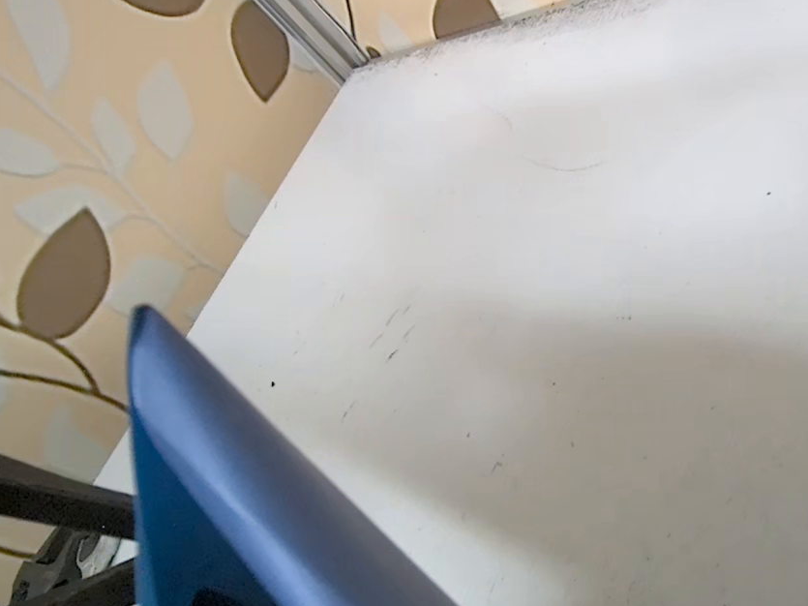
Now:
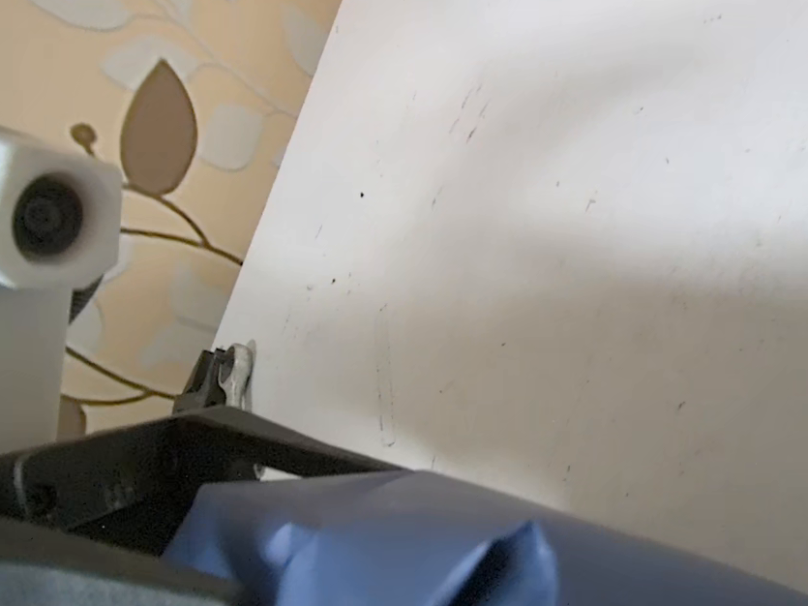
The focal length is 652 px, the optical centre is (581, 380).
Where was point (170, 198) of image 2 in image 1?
[64, 343]
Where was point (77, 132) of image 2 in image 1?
out of view
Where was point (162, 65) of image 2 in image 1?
[84, 213]
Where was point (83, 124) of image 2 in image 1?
out of view
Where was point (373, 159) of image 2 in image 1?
[291, 349]
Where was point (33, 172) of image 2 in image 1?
moved
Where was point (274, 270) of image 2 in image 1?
hidden
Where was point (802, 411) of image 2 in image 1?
out of view
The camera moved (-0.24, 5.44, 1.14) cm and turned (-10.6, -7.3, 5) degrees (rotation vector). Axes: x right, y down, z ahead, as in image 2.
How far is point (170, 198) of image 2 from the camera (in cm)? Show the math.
In image 1: (64, 343)
Lens distortion: small, but non-square pixels can throw off triangulation
Estimated depth ≈ 61.9 cm
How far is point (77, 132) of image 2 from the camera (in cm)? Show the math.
In image 1: out of view, so can't triangulate
Estimated depth ≈ 56.4 cm
